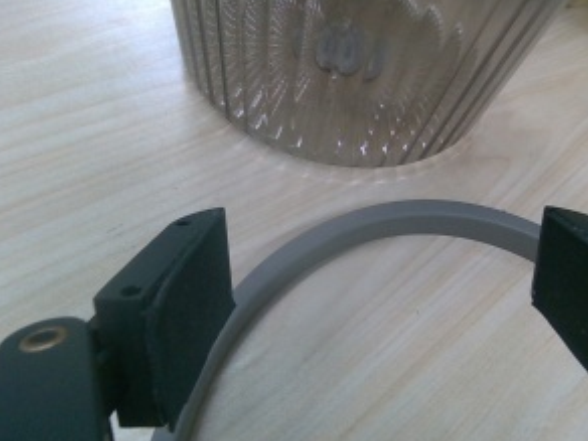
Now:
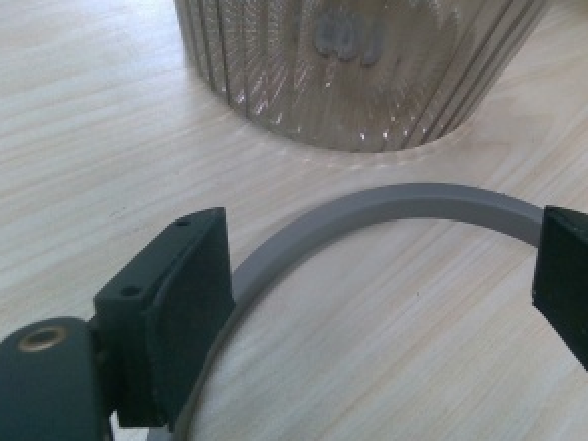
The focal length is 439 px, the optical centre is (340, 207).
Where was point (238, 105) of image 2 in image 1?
[237, 119]
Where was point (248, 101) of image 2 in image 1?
[247, 115]
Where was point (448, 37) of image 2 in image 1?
[449, 56]
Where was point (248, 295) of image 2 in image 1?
[248, 311]
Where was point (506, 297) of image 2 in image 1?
[506, 314]
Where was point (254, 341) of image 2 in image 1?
[253, 361]
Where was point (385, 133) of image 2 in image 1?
[385, 148]
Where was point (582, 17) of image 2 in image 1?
[580, 30]
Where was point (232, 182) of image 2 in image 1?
[231, 197]
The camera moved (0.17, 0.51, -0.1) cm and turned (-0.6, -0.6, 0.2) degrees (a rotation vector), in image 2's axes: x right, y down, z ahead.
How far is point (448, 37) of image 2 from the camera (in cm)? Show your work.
Same point in image 1: (449, 56)
Lens distortion: small
Corrected for the turn = (449, 56) rotated by (0.6, 0.6, -0.2) degrees = (454, 50)
Shift in y = 50 - 37 = 13 px
Pixels from centre = 50 - 207 = -157 px
Depth = (focal length * move down - pixels from centre * move ahead) / shift = (439 * 0.51 - (-157) * (-0.1)) / 13 = (223.89 - 15.7) / 13 = 208.19 / 13 = 16.0 cm
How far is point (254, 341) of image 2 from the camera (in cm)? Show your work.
Same point in image 1: (253, 361)
Lens distortion: small
Corrected for the turn = (253, 361) rotated by (0.6, 0.6, -0.2) degrees = (259, 356)
Shift in y = 356 - 341 = 15 px
Pixels from centre = 356 - 207 = 149 px
Depth = (focal length * move down - pixels from centre * move ahead) / shift = (439 * 0.51 - 149 * (-0.1)) / 15 = (223.89 - (-14.9)) / 15 = 238.79 / 15 = 15.9 cm
